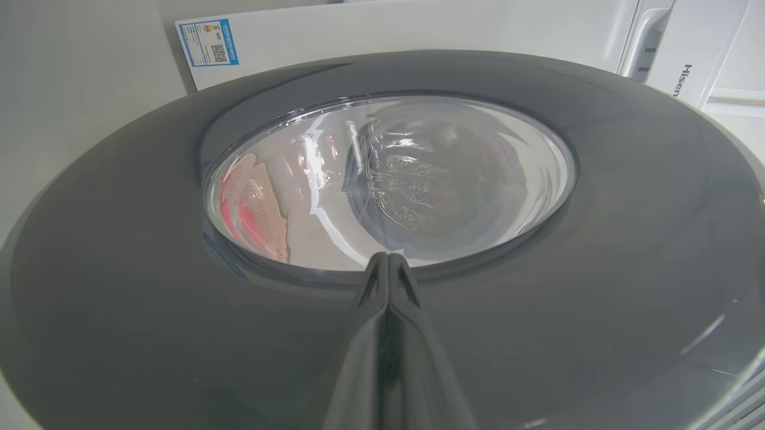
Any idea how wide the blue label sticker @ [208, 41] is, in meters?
0.067
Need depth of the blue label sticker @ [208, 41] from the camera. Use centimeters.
47.0
